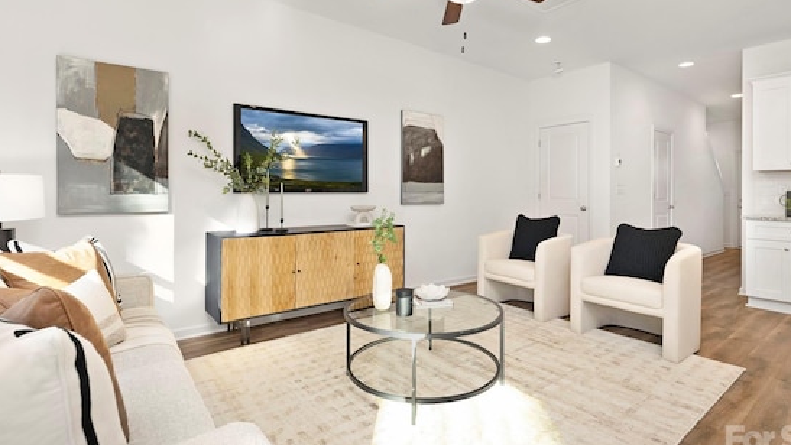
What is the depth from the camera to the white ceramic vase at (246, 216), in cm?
331.1
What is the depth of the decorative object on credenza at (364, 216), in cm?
402.3
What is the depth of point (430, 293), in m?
2.549
